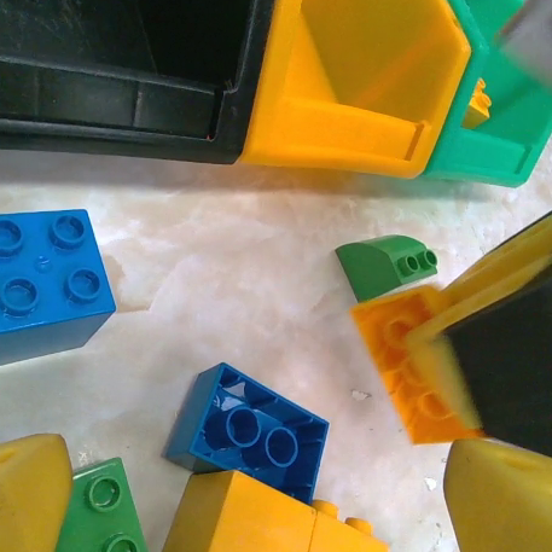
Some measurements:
Q1. Counting pixel columns from the left edge, does the yellow brick at [236, 526] sit in a lower-numbered column than the studded blue brick at [38, 298]?
A1. no

Q2. If the green brick at [102, 538] were moved to the opposite side of the gripper, would it then be to the right of the gripper from the camera's view?
A2. yes

Q3. If a pointer moved straight across the picture from left to right, would it pass the yellow brick at [236, 526] before the studded blue brick at [38, 298]?
A3. no

Q4. If objects in the photo were listed from top to bottom, which of the yellow brick at [236, 526] or the studded blue brick at [38, 298] would come later?
A4. the yellow brick

Q5. A scan reads the image's pixels row by row starting from the top. Which does it reach first, the green brick at [102, 538] or the studded blue brick at [38, 298]?
A5. the studded blue brick

